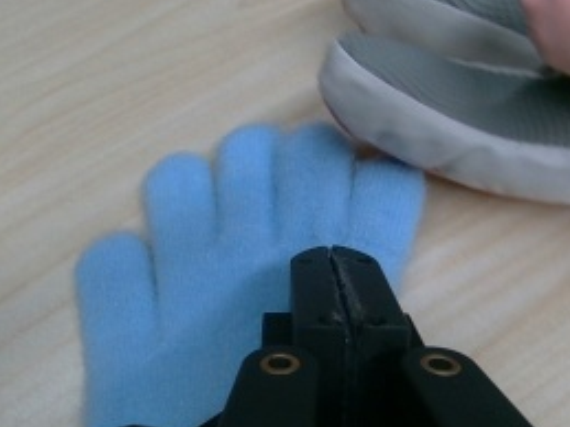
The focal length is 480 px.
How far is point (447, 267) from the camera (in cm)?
12.1
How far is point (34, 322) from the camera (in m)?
0.125
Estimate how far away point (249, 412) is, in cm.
6.1
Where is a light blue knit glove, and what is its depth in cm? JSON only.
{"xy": [179, 287], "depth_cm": 10.4}
